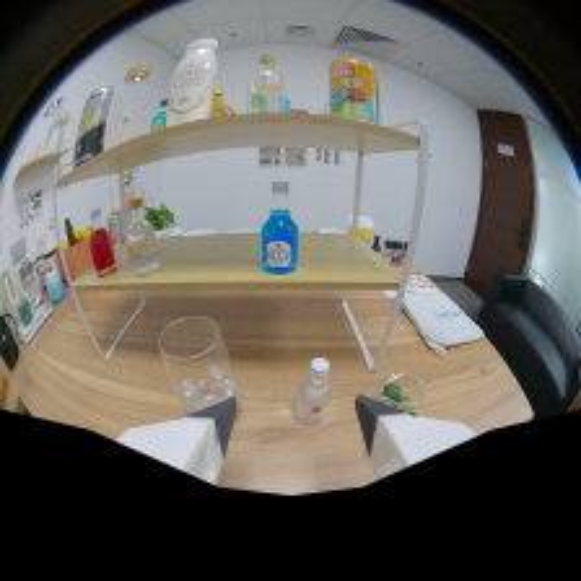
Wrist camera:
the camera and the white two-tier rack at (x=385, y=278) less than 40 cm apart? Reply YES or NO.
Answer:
YES
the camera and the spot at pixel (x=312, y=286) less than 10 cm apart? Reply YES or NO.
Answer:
NO
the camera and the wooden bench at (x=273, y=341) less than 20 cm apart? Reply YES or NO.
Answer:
NO
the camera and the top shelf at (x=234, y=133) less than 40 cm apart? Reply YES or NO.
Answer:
YES
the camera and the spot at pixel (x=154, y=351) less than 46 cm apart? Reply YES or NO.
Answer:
YES
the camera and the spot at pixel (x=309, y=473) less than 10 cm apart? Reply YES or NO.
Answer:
NO
